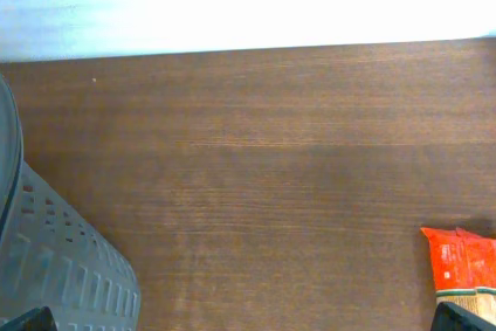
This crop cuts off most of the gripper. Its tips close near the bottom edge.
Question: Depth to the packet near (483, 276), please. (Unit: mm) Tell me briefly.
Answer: Looks like 345 millimetres.

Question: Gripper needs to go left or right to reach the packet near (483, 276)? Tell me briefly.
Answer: Confirmed: right.

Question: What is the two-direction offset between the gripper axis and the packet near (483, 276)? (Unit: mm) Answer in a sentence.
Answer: You'd move 217 millimetres to the right and 149 millimetres down.

